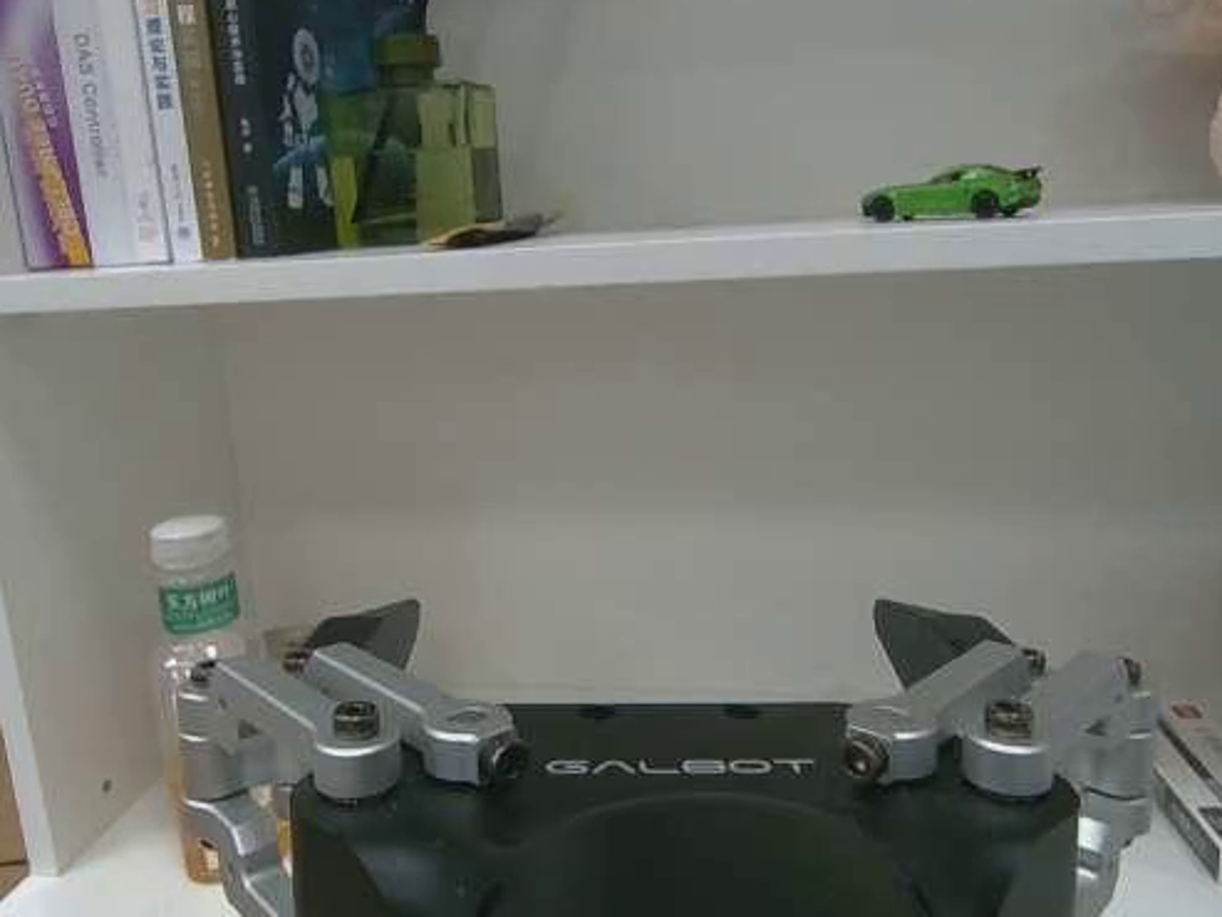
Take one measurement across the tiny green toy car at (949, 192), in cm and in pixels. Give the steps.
Physical size ≈ 8.0 cm
Edges: (863, 196), (1041, 189)
Apparent size = √((1041 − 863)² + (196 − 189)²) = 178 px
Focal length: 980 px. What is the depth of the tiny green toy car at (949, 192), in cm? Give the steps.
Distance from the camera = focal length × physical size / apparent size = 980 × 8.0 / 178 = 44.0 cm
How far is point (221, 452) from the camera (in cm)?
73.5
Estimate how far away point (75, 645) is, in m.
0.577
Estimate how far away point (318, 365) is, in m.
0.723
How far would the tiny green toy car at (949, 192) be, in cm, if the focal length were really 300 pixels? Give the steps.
Distance from the camera = focal length × physical size / apparent size = 300 × 8.0 / 178 = 13.5 cm
